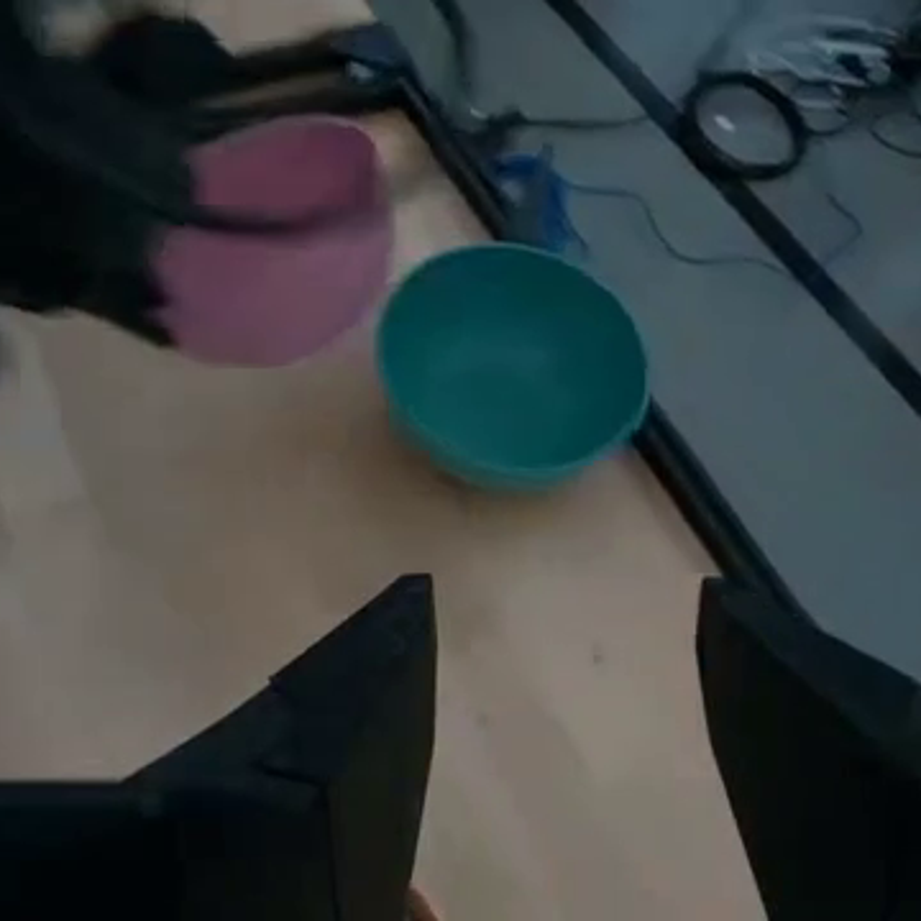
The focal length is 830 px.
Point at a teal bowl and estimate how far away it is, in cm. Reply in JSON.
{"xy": [512, 356], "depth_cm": 53.1}
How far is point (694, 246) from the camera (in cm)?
164.6
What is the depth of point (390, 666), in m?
0.078
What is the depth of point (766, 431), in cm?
144.2
